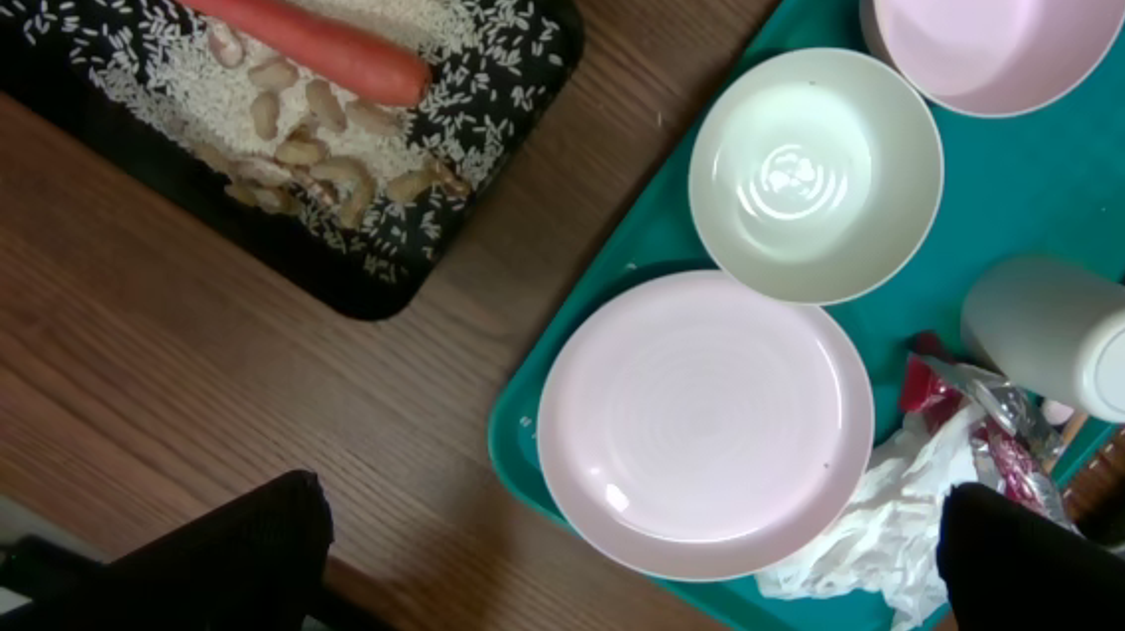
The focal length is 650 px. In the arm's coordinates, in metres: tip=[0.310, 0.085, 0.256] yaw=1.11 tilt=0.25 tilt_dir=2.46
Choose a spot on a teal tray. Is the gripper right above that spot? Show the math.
Teal tray: pixel (1064, 175)
Spot straight below the gripper: (608, 243)
Offset right in the image ≈ 0.248 m
Offset up in the image ≈ 0.037 m
Image right, in the arm's axes = (cos(yaw), sin(yaw)) = (cos(1.11), sin(1.11)) = (0.445, 0.896)
Image up, in the arm's axes = (-sin(yaw), cos(yaw)) = (-0.896, 0.445)
Move = offset right · image right + offset up · image up = 0.248 · (0.445, 0.896) + 0.037 · (-0.896, 0.445) = (0.077, 0.239) m
New position = tip + move = (0.310, 0.085) + (0.077, 0.239) = (0.387, 0.324) m
Length of the move = √(0.077² + 0.239²) = 0.251 m
Lined up (within 0.02 m)? 0.251 ≥ 0.02, so no
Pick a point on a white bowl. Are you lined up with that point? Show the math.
White bowl: pixel (818, 151)
Spot straight below the gripper: (608, 243)
Offset right in the image ≈ 0.107 m
Offset up in the image ≈ 0.049 m
Image right, in the arm's axes = (cos(yaw), sin(yaw)) = (cos(1.11), sin(1.11)) = (0.445, 0.896)
Image up, in the arm's axes = (-sin(yaw), cos(yaw)) = (-0.896, 0.445)
Move = offset right · image right + offset up · image up = 0.107 · (0.445, 0.896) + 0.049 · (-0.896, 0.445) = (0.004, 0.118) m
New position = tip + move = (0.310, 0.085) + (0.004, 0.118) = (0.314, 0.203) m
Length of the move = √(0.004² + 0.118²) = 0.118 m
Lined up (within 0.02 m)? 0.118 ≥ 0.02, so no
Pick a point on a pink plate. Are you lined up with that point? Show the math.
Pink plate: pixel (707, 407)
Spot straight below the gripper: (608, 243)
Offset right in the image ≈ 0.057 m
Offset up in the image ≈ -0.096 m
Image right, in the arm's axes = (cos(yaw), sin(yaw)) = (cos(1.11), sin(1.11)) = (0.445, 0.896)
Image up, in the arm's axes = (-sin(yaw), cos(yaw)) = (-0.896, 0.445)
Move = offset right · image right + offset up · image up = 0.057 · (0.445, 0.896) + (-0.096) · (-0.896, 0.445) = (0.111, 0.008) m
New position = tip + move = (0.310, 0.085) + (0.111, 0.008) = (0.421, 0.093) m
Length of the move = √(0.111² + 0.008²) = 0.111 m
Lined up (within 0.02 m)? 0.111 ≥ 0.02, so no
